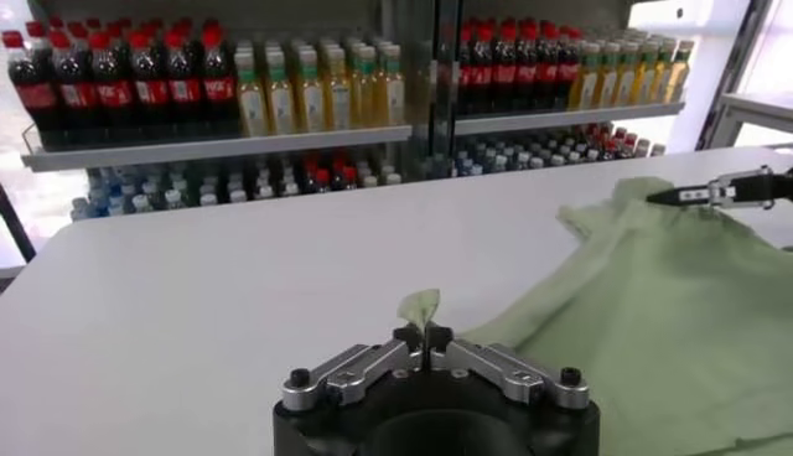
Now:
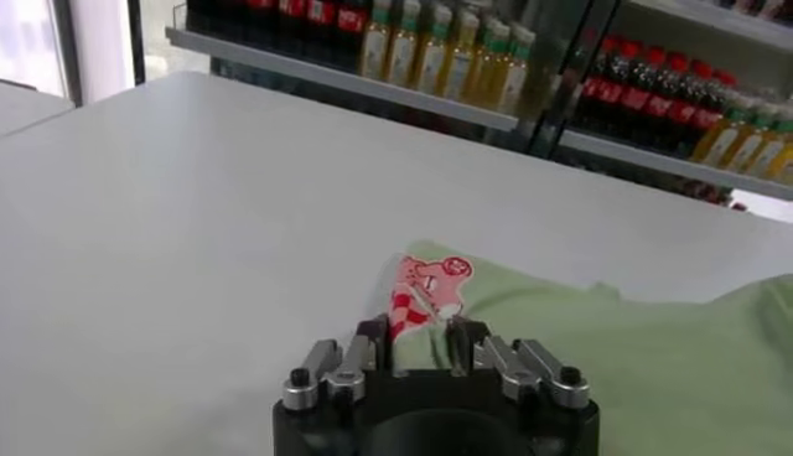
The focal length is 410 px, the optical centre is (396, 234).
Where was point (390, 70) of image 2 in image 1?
[276, 121]
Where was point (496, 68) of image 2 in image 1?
[375, 88]
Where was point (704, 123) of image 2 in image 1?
[568, 75]
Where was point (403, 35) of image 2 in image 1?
[276, 86]
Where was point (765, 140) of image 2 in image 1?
[619, 73]
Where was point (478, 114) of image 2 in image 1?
[374, 134]
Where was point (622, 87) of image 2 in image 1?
[490, 67]
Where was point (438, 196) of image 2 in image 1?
[368, 267]
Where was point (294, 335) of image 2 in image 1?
out of view
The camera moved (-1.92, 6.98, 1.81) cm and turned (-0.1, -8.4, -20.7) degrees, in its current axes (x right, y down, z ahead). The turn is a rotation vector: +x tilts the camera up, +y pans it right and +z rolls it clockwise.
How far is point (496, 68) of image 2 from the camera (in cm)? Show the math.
In image 1: (375, 88)
Lens distortion: small
With the camera's turn undone = (375, 88) rotated by (0.1, 8.4, 20.7) degrees = (488, 98)
Disparity in y = 98 − 68 = 30 px
Pixels from centre = 98 − 234 = -136 px
Depth = (focal length × move down − pixels from centre × move ahead) ÷ disparity = (410 × 6.98 − (-136) × 1.81) ÷ 30 = (2861.8 − (-246.16)) ÷ 30 = 3107.96 ÷ 30 = 103.6 cm
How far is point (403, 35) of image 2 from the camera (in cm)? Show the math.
In image 1: (276, 86)
Lens distortion: small
With the camera's turn undone = (276, 86) rotated by (0.1, 8.4, 20.7) degrees = (396, 67)
Disparity in y = 67 − 35 = 32 px
Pixels from centre = 67 − 234 = -167 px
Depth = (focal length × move down − pixels from centre × move ahead) ÷ disparity = (410 × 6.98 − (-167) × 1.81) ÷ 32 = (2861.8 − (-302.27)) ÷ 32 = 3164.07 ÷ 32 = 98.9 cm
